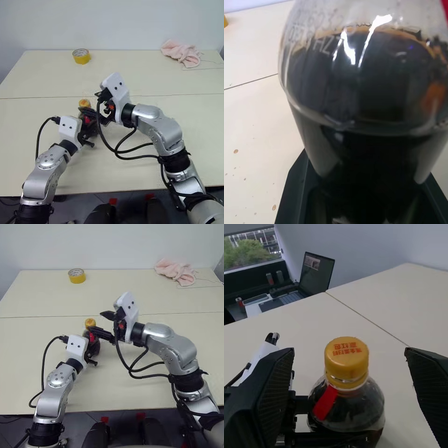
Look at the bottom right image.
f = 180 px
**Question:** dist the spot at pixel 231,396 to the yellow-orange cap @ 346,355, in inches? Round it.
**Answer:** 2 inches

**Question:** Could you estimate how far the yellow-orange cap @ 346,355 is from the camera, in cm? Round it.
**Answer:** 10 centimetres

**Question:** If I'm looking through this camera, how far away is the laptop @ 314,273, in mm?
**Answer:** 909 millimetres

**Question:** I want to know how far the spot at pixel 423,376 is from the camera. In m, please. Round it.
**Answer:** 0.09 metres

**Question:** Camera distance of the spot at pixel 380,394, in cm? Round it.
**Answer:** 15 centimetres

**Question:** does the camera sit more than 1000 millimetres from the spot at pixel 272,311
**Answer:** no

